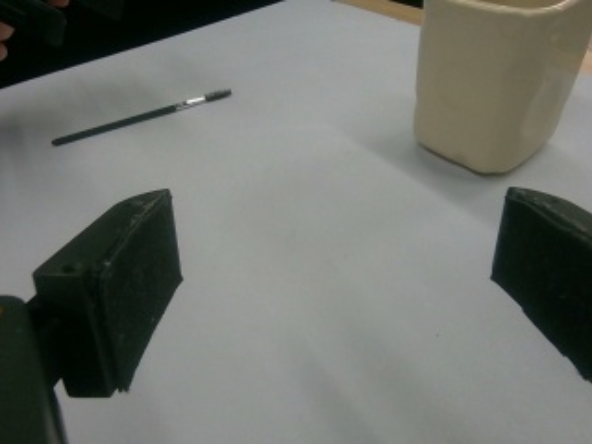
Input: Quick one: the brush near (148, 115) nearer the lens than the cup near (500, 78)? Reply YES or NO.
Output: NO
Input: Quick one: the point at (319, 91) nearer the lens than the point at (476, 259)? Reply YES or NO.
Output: NO
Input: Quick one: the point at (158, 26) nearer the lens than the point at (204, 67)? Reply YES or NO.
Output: NO
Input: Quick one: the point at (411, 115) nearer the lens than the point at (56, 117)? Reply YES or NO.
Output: YES
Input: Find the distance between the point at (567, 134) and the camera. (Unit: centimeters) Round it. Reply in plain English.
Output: Roughly 30 cm from the viewpoint.
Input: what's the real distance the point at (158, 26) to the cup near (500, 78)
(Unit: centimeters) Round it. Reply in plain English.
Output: Close to 59 cm.
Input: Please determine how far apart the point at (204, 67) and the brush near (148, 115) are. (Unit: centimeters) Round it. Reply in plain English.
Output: Around 11 cm.
